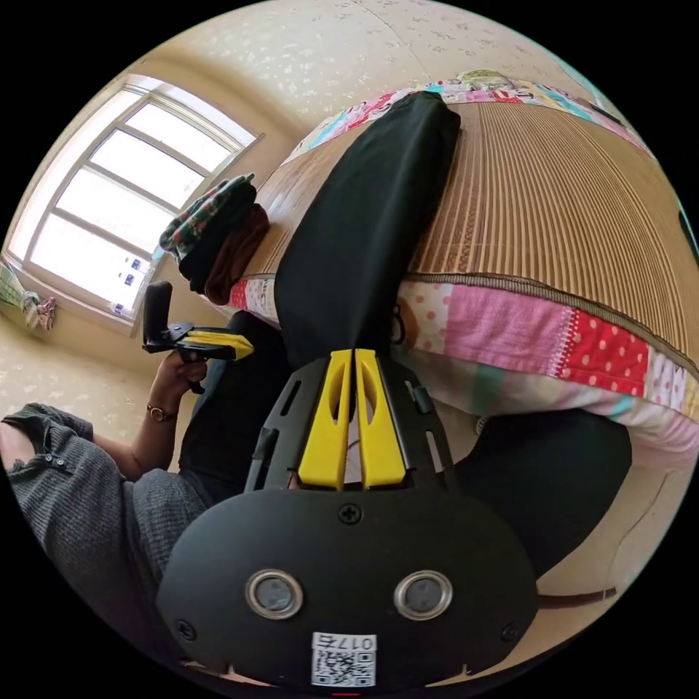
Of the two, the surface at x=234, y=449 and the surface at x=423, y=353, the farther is the surface at x=234, y=449.
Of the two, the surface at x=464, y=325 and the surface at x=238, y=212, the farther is the surface at x=238, y=212.
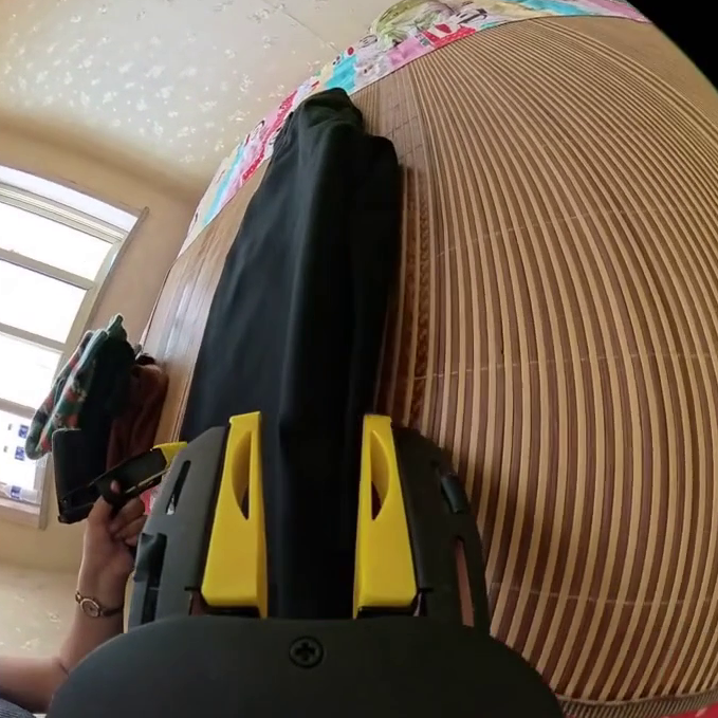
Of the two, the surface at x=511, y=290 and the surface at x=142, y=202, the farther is the surface at x=142, y=202.
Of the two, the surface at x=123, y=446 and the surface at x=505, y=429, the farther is the surface at x=123, y=446.
